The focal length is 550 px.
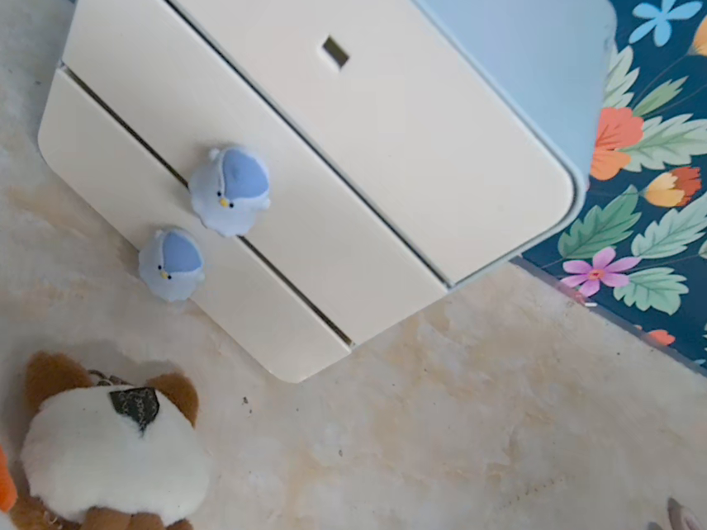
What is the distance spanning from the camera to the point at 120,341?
24.3cm

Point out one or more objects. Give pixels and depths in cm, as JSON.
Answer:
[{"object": "brown plush", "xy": [115, 494], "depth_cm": 17.8}, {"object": "light-blue drawer cabinet", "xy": [312, 99], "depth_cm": 19.9}]

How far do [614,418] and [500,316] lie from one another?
131mm

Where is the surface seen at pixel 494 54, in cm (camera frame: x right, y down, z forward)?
(3.8, -5.7, 18.7)

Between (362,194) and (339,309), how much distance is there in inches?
2.16

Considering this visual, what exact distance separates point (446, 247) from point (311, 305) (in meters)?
0.068

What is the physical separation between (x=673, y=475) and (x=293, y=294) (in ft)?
1.357

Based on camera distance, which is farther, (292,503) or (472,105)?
(292,503)

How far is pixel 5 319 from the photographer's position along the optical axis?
0.212 metres

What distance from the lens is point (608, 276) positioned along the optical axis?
0.574 meters

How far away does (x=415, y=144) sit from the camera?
0.197 metres

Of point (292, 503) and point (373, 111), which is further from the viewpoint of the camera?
point (292, 503)

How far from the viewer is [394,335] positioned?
36.8cm

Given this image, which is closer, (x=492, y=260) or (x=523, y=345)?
(x=492, y=260)

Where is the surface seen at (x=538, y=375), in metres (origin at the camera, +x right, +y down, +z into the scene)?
(0.132, 0.081, 0.452)

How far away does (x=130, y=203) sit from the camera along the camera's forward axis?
0.822 ft

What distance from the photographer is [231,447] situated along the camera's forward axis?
256mm

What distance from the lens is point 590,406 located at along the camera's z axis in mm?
476
